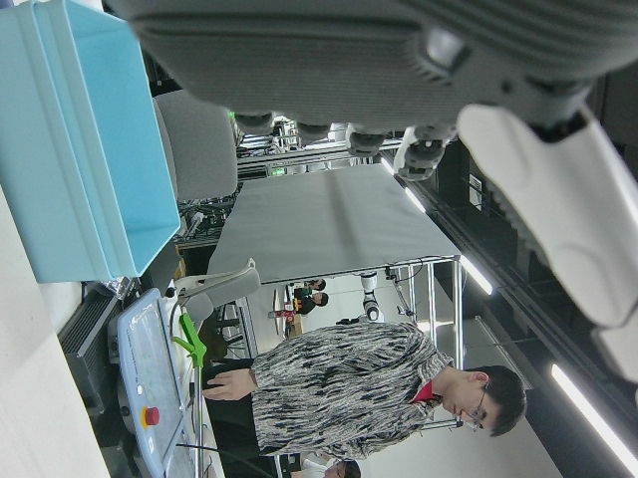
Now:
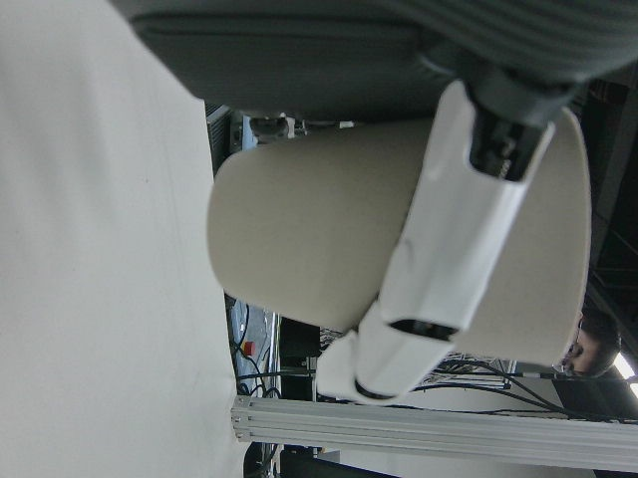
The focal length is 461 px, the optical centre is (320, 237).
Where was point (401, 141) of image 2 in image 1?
out of view
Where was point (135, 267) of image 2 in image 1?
out of view
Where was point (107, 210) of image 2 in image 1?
out of view
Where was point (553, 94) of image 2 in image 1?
on the gripper
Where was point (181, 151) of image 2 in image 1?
[45, 427]
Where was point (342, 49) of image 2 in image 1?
on the gripper
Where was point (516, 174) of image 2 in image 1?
on the gripper
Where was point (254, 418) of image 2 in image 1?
out of view
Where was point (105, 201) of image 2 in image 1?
out of view
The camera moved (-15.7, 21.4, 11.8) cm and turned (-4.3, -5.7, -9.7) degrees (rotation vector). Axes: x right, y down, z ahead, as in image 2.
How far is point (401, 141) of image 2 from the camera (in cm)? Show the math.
Same point in image 1: out of view, so can't triangulate
Depth by eye: about 11.6 cm
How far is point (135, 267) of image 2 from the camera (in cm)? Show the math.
Same point in image 1: out of view, so can't triangulate
Depth by eye: about 38.1 cm
